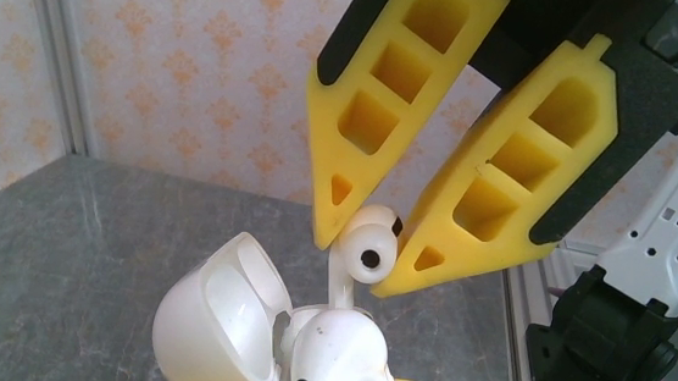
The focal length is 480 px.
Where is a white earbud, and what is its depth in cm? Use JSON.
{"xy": [339, 352], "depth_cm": 7.1}
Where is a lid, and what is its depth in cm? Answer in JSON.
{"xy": [212, 333], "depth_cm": 6.3}
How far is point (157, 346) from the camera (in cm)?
6.7
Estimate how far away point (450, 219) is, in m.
0.098
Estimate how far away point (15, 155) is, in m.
0.727
